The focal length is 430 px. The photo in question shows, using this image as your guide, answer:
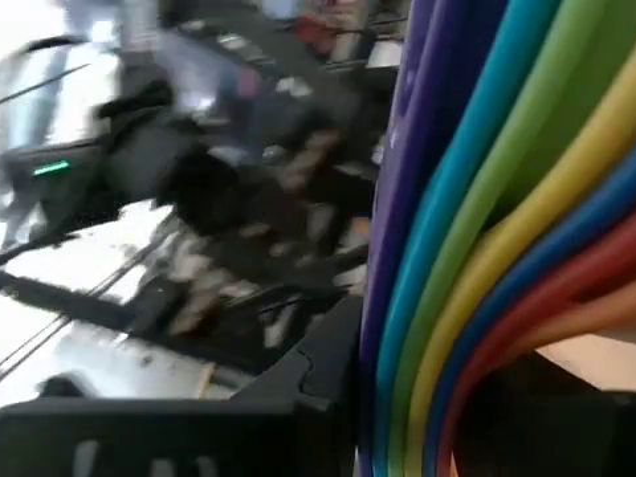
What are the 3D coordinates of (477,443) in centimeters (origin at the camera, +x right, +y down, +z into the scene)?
(2.7, 3.5, 7.0)

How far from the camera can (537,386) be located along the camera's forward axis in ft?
0.196

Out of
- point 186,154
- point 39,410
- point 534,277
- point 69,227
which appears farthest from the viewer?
point 69,227

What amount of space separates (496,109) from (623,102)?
0.014m

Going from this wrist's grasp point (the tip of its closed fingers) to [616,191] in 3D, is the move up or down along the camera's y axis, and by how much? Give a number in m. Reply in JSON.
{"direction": "up", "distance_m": 0.025}

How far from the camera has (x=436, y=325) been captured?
0.221 ft

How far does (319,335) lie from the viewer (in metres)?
0.081

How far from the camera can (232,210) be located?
0.297 m

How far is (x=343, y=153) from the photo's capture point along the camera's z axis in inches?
13.25

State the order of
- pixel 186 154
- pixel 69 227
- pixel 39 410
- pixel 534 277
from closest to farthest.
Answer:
pixel 39 410
pixel 534 277
pixel 186 154
pixel 69 227

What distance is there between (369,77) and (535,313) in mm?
498

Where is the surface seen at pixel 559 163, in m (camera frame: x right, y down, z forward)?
(0.031, -0.010, 0.053)

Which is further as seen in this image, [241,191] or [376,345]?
[241,191]

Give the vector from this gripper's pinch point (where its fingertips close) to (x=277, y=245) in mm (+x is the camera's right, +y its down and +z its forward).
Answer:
(-46, -14, 181)

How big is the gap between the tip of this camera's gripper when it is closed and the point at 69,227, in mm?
285

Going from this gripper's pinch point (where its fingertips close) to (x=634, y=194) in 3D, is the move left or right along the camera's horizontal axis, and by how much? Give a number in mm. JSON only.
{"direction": "right", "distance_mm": 19}

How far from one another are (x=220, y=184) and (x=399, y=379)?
0.797 feet

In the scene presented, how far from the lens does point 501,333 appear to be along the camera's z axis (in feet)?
0.204

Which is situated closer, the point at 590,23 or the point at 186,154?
the point at 590,23

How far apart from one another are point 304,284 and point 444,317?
223 mm

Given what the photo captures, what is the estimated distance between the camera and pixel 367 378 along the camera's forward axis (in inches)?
3.04

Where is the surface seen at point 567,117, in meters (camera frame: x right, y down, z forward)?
(0.031, -0.015, 0.051)

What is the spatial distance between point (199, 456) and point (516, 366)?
51mm

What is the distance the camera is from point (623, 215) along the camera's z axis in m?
0.051

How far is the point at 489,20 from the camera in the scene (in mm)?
53

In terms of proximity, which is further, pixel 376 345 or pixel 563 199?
pixel 376 345

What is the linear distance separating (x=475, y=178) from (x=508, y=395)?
1.24 inches
